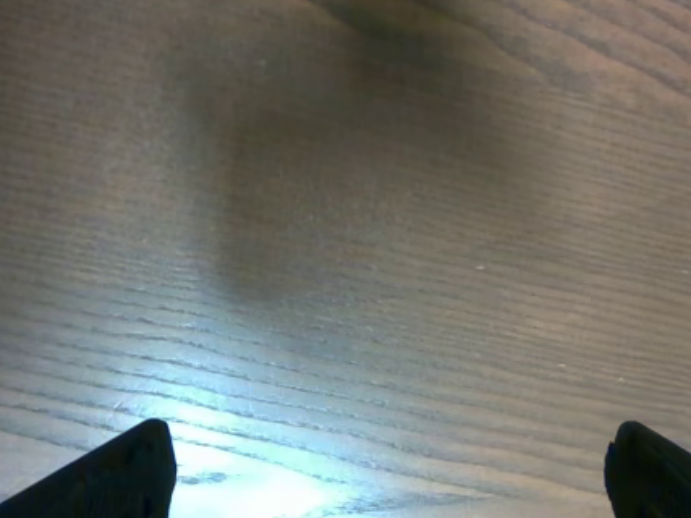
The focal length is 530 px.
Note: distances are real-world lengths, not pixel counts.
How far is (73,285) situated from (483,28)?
0.191 m

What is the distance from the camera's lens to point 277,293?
20.9 cm

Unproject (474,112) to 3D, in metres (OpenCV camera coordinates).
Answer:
(0.055, -0.061, 0.217)

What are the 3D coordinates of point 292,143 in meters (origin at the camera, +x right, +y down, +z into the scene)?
(-0.020, -0.045, 0.209)

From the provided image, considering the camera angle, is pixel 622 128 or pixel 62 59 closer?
pixel 62 59

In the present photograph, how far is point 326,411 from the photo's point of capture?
213 mm

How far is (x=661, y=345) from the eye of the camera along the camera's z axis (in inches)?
9.09

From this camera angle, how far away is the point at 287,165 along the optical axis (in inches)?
8.21

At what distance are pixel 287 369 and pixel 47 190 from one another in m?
0.110

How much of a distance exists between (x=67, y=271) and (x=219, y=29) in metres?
0.106

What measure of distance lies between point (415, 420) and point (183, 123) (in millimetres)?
149

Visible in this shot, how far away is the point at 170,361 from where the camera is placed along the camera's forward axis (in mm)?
205

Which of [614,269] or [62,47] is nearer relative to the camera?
[62,47]

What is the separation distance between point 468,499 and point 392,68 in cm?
18.4

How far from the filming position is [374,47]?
21.2cm

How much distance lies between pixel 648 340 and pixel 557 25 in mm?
147

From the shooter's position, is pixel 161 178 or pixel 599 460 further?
pixel 599 460

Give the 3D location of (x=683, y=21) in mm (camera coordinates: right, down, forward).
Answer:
(155, -109, 228)

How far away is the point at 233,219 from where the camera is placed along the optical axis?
20.7cm

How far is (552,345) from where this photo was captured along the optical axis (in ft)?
0.736

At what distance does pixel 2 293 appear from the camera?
197 mm
